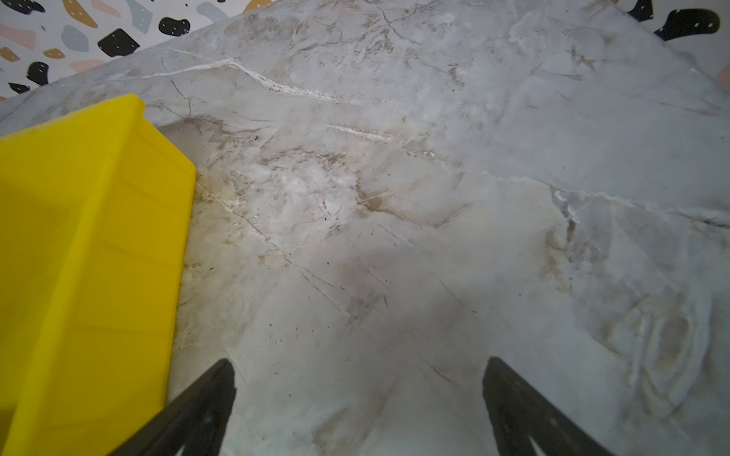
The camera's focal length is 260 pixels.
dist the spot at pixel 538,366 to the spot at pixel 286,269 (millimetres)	169
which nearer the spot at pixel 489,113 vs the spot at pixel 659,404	spot at pixel 659,404
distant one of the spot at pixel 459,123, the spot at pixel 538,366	spot at pixel 459,123
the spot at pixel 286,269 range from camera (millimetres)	195
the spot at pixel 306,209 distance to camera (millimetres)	214
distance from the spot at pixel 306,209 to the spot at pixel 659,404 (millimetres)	231
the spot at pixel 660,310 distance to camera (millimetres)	141
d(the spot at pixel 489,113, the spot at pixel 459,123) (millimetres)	27
